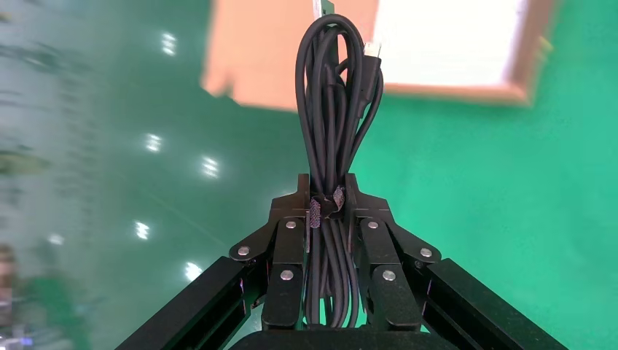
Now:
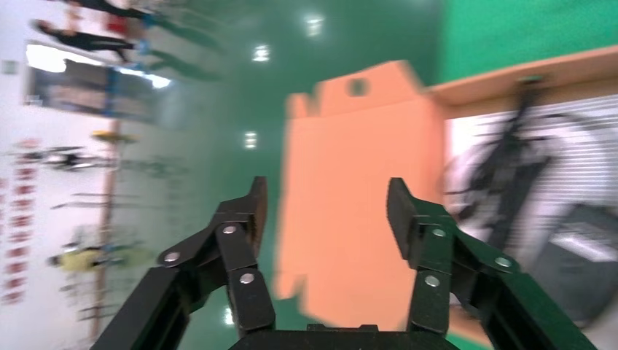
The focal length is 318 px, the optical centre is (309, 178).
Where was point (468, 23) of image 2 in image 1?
out of view
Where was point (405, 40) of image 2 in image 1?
out of view
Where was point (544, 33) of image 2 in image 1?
out of view
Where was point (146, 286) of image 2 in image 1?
on the gripper
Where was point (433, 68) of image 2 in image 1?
out of view
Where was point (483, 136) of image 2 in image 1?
out of view
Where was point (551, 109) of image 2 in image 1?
out of view
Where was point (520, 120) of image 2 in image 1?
out of view
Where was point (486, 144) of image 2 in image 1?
out of view
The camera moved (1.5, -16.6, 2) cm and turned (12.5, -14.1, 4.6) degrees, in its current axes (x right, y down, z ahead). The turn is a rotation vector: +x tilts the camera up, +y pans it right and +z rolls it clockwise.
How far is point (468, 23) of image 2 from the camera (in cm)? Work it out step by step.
In image 1: out of view, so can't triangulate
Estimated depth ≈ 32.9 cm
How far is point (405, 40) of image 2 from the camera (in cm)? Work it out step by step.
In image 1: out of view, so can't triangulate
Estimated depth ≈ 38.7 cm
